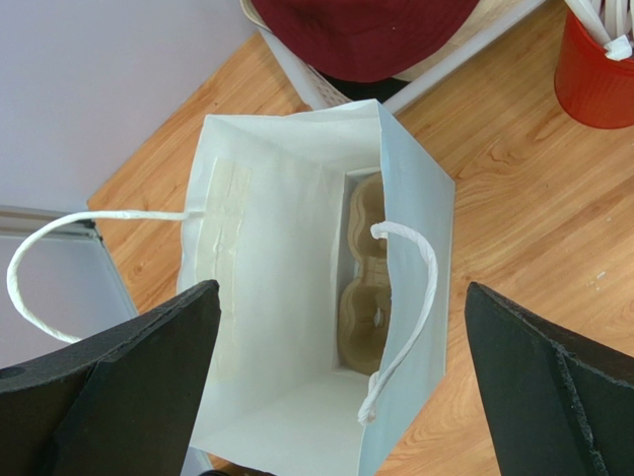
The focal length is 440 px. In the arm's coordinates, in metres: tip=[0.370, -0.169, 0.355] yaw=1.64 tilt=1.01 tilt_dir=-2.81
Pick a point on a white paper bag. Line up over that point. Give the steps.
White paper bag: pixel (279, 168)
Spot straight below the gripper: (467, 280)
Offset right in the image ≈ -0.125 m
Offset up in the image ≈ 0.090 m
Image right, in the arm's axes = (cos(yaw), sin(yaw)) = (cos(1.64), sin(1.64)) = (-0.069, 0.998)
Image up, in the arm's axes = (-sin(yaw), cos(yaw)) = (-0.998, -0.069)
Move = offset right * image right + offset up * image up = -0.125 * (-0.069, 0.998) + 0.090 * (-0.998, -0.069) = (-0.081, -0.131) m
Target = tip + move = (0.370, -0.169) + (-0.081, -0.131) = (0.289, -0.300) m
Length of the move = sqrt((-0.081)^2 + (-0.131)^2) = 0.154 m
Lined up to begin with (within 0.02 m)? 0.154 >= 0.02, so no
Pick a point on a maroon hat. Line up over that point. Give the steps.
Maroon hat: pixel (360, 31)
Spot straight below the gripper: (467, 280)
Offset right in the image ≈ -0.070 m
Offset up in the image ≈ 0.214 m
Image right, in the arm's axes = (cos(yaw), sin(yaw)) = (cos(1.64), sin(1.64)) = (-0.069, 0.998)
Image up, in the arm's axes = (-sin(yaw), cos(yaw)) = (-0.998, -0.069)
Move = offset right * image right + offset up * image up = -0.070 * (-0.069, 0.998) + 0.214 * (-0.998, -0.069) = (-0.209, -0.085) m
Target = tip + move = (0.370, -0.169) + (-0.209, -0.085) = (0.161, -0.254) m
Length of the move = sqrt((-0.209)^2 + (-0.085)^2) = 0.226 m
Lined up to begin with (within 0.02 m)? 0.226 >= 0.02, so no
